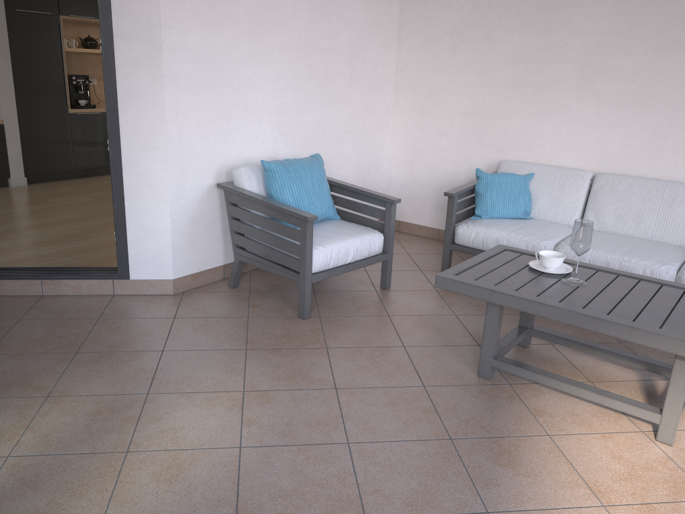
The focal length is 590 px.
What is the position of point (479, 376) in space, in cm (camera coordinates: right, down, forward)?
(64, 56, 277)

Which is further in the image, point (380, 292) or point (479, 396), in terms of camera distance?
point (380, 292)

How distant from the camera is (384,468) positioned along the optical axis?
2102mm

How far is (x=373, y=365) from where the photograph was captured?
284 centimetres

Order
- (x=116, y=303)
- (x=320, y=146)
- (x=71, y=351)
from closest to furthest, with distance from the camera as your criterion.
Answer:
(x=71, y=351)
(x=116, y=303)
(x=320, y=146)

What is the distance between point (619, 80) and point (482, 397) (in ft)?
8.30

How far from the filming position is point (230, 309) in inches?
134

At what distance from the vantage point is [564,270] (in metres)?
2.83

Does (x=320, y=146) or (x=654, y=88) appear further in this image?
(x=320, y=146)

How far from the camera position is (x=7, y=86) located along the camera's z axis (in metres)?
6.51

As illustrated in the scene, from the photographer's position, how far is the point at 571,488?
6.70 ft

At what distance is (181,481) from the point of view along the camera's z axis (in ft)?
6.52

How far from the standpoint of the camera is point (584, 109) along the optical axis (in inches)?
161

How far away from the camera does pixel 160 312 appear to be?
10.9 feet

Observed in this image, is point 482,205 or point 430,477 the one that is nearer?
point 430,477

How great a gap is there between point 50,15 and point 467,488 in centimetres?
696

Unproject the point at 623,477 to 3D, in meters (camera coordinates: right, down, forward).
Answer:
(1.00, 0.78, 2.11)

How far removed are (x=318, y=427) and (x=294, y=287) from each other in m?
1.56

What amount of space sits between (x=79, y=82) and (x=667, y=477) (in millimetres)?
7355

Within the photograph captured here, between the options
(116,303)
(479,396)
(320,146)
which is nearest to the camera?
(479,396)

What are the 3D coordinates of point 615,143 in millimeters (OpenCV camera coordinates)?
(1847, -766, 4009)

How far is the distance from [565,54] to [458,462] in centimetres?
309

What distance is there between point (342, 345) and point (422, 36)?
2.85 metres
